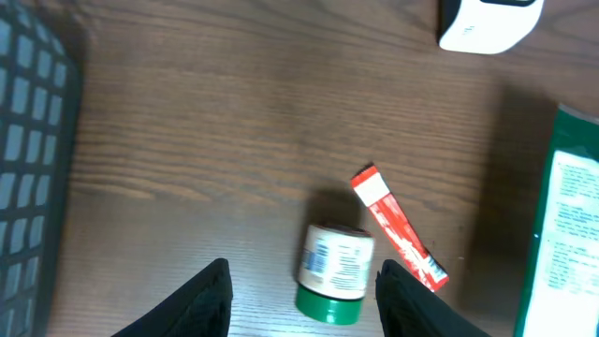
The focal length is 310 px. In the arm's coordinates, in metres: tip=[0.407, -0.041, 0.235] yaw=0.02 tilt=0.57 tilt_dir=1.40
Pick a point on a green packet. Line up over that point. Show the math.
Green packet: pixel (556, 227)
Spot straight below the gripper: (274, 221)
Error right in the image ~ 0.239 m
Error up in the image ~ 0.001 m
Image right, in the arm's axes = (cos(yaw), sin(yaw)) = (cos(0.02), sin(0.02)) = (1.000, 0.020)
Image up, in the arm's axes = (-sin(yaw), cos(yaw)) = (-0.020, 1.000)
Move = error right * image right + error up * image up = 0.239 * (1.000, 0.020) + 0.001 * (-0.020, 1.000) = (0.239, 0.006) m
New position = tip + move = (0.407, -0.041) + (0.239, 0.006) = (0.646, -0.035) m
Length of the move = sqrt(0.239**2 + 0.006**2) = 0.239 m
Lined up to begin with (within 0.02 m)? 0.239 >= 0.02, so no
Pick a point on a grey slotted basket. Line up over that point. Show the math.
Grey slotted basket: pixel (40, 84)
Spot straight below the gripper: (274, 221)
Error right in the image ~ -0.198 m
Error up in the image ~ 0.117 m
Image right, in the arm's axes = (cos(yaw), sin(yaw)) = (cos(0.02), sin(0.02)) = (1.000, 0.020)
Image up, in the arm's axes = (-sin(yaw), cos(yaw)) = (-0.020, 1.000)
Move = error right * image right + error up * image up = -0.198 * (1.000, 0.020) + 0.117 * (-0.020, 1.000) = (-0.200, 0.113) m
New position = tip + move = (0.407, -0.041) + (-0.200, 0.113) = (0.207, 0.072) m
Length of the move = sqrt((-0.200)**2 + 0.113**2) = 0.230 m
Lined up to begin with (within 0.02 m)? 0.230 >= 0.02, so no
